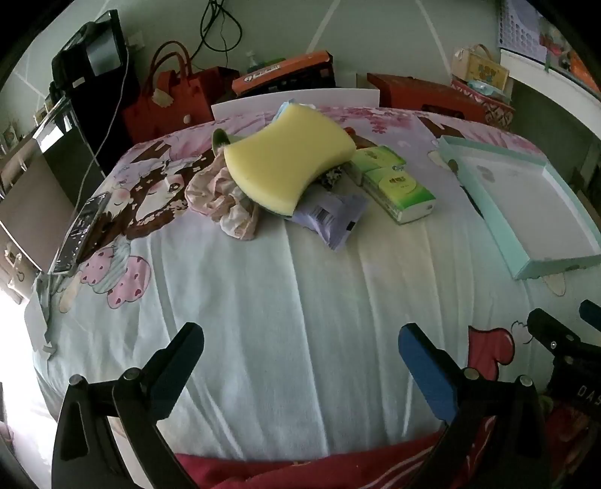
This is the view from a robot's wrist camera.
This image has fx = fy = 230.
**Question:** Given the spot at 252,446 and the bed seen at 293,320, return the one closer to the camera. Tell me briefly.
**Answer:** The spot at 252,446 is closest.

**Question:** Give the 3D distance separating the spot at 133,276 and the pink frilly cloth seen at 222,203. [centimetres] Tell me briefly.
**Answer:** Somewhere around 12.2 centimeters.

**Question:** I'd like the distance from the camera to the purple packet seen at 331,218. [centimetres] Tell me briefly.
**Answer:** Somewhere near 17.3 centimeters.

